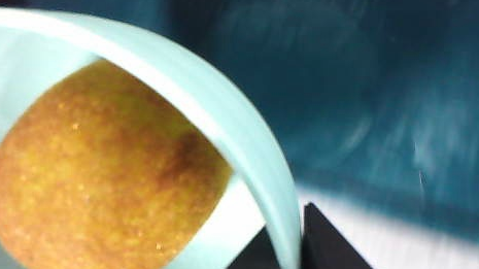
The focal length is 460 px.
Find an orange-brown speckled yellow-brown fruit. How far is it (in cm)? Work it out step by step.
Pixel: (103, 180)
Edge pixels: (19, 121), (178, 251)
Size in pixels = sqrt((178 - 19)^2 + (251 - 121)^2) = 205 px
Real size: about 5.1 cm
Depth = focal length * real size / size in pixels = 460 * 5.1 / 205 = 11.4 cm
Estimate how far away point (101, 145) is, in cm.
11.1
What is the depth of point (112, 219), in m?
0.111
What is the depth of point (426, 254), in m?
0.207
